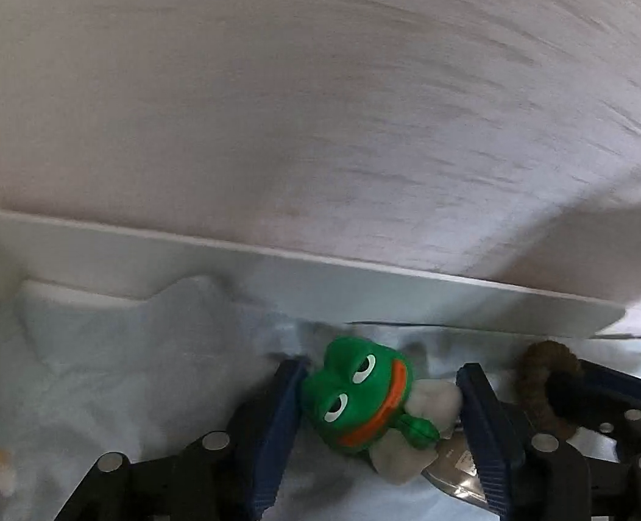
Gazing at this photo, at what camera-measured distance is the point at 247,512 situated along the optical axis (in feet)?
0.208

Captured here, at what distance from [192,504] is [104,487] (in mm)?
24

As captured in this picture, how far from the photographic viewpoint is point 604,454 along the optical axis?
0.113 m

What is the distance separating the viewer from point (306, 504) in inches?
3.77

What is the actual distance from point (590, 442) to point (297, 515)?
0.126m

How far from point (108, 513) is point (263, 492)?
36 mm

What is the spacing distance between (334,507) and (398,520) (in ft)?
0.074

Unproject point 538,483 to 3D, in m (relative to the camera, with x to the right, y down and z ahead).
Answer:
(0.043, 0.046, 0.056)

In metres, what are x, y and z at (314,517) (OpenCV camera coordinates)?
(-0.005, 0.077, 0.094)

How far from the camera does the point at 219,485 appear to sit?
66 mm

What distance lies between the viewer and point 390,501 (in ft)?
0.330

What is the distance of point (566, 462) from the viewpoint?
0.056m

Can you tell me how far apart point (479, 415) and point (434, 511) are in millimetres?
50

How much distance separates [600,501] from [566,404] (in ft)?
0.262

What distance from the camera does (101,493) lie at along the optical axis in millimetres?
59

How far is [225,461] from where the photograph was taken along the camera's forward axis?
0.070m

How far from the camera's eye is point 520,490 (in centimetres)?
5.6

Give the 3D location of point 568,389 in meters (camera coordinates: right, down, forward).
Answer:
(0.098, 0.051, 0.119)
